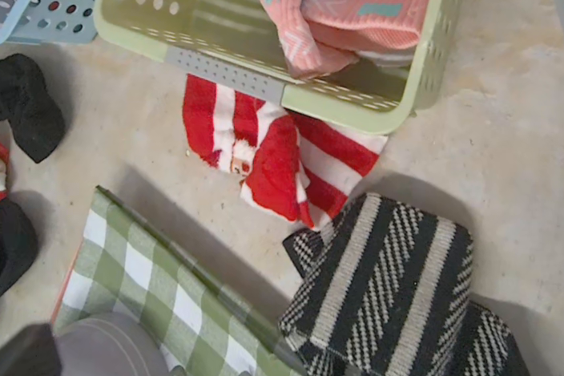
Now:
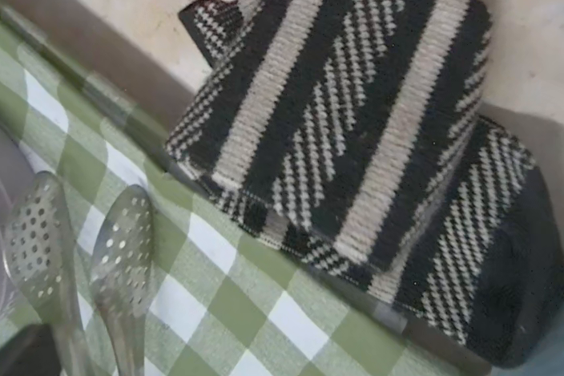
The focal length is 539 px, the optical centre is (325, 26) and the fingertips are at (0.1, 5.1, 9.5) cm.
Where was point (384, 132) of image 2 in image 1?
[410, 307]
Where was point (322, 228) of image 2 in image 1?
[376, 369]
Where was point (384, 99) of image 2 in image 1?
[410, 287]
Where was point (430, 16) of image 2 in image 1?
[434, 236]
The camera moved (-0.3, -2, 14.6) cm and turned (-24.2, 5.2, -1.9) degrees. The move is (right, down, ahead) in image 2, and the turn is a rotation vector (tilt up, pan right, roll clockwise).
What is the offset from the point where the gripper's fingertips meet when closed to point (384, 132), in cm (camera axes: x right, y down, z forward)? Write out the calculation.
In image 1: (410, 307)
Lens distortion: small, but non-square pixels can throw off triangulation
Depth by eye ≈ 16.2 cm
Right of the camera ≈ 1.8 cm
Down from the camera ≈ 3.0 cm
From the fingertips = (right, down, depth) − fingertips = (1.8, 3.0, 16.2) − (0.1, 5.1, 9.5) = (1.7, -2.1, 6.7) cm
If I closed now, would that point be between the fingertips? no
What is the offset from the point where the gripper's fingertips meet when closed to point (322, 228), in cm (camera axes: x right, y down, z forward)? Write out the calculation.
In image 1: (376, 369)
Lens distortion: small, but non-square pixels can throw off triangulation
Depth by eye ≈ 15.7 cm
Right of the camera ≈ -0.1 cm
Down from the camera ≈ 5.5 cm
From the fingertips = (right, down, depth) − fingertips = (-0.1, 5.5, 15.7) − (0.1, 5.1, 9.5) = (-0.2, 0.4, 6.2) cm
If I closed now, would that point be between the fingertips? no
